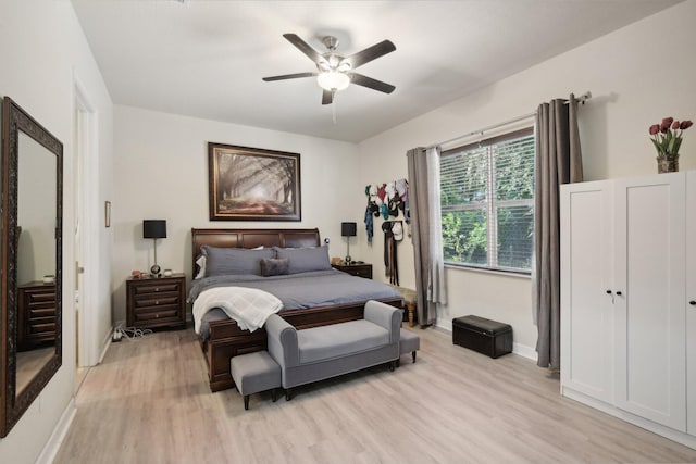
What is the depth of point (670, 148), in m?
2.098
